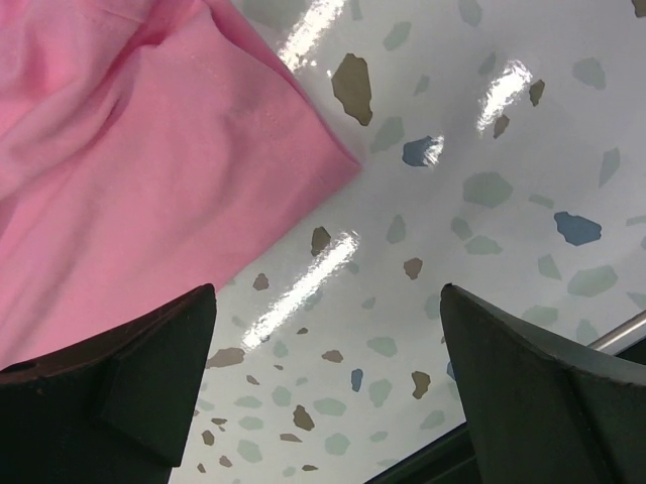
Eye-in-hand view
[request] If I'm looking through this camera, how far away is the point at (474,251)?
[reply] ~17.5cm
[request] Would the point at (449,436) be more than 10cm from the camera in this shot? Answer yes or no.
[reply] Yes
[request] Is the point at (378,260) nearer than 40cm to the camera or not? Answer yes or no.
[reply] Yes
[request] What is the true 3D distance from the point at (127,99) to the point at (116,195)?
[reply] ~4.6cm
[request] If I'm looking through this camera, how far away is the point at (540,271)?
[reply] ~17.5cm
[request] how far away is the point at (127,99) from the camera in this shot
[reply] ~16.5cm
